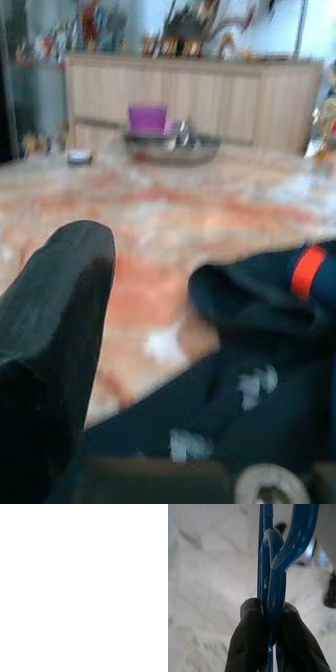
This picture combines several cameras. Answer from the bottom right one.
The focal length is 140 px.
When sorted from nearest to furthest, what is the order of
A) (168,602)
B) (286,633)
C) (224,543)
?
(286,633)
(224,543)
(168,602)

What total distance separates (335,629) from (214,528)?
702 mm

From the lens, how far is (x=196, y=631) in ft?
2.35

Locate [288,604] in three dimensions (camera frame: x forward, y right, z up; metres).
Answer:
(0.081, 0.021, -0.010)

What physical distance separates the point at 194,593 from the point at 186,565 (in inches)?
5.03

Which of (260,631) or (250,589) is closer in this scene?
(260,631)

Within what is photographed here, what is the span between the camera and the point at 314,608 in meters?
0.64

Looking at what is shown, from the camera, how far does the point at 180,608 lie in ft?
2.25

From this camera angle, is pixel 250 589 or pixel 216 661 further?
pixel 216 661

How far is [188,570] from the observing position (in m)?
0.63

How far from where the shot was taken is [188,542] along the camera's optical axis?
0.59 meters

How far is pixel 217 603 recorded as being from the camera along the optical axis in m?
0.66

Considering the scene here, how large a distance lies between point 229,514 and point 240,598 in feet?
1.16

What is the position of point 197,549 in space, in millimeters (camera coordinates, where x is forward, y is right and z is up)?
(596, -231, 163)

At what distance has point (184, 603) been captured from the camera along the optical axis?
0.68m

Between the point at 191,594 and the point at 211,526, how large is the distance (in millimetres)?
316

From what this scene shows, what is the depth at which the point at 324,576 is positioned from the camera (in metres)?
0.59

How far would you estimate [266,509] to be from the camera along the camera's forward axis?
12.7 cm

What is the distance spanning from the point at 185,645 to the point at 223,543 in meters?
0.58

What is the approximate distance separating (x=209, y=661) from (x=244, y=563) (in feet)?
1.88

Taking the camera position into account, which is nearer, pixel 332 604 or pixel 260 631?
pixel 260 631

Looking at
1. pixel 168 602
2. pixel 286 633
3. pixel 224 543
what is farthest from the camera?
pixel 168 602

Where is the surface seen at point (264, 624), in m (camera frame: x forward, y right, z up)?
(0.070, 0.006, -0.018)
